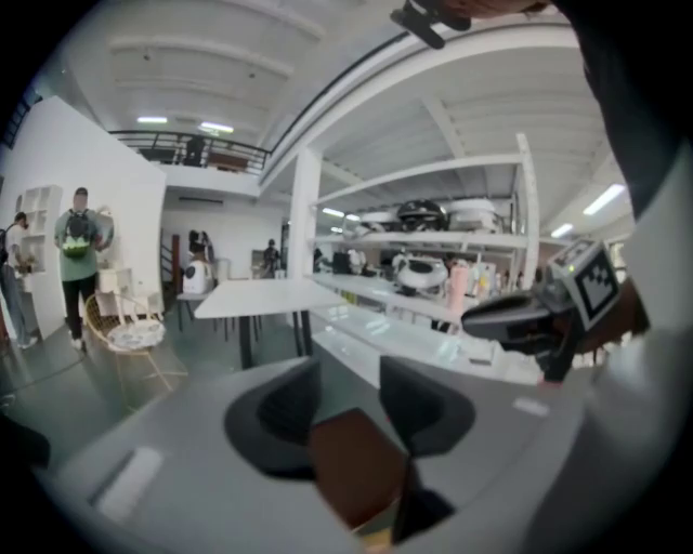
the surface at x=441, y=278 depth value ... 103.0 centimeters
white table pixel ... x=260, y=299
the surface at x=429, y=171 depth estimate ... 79.1 centimeters
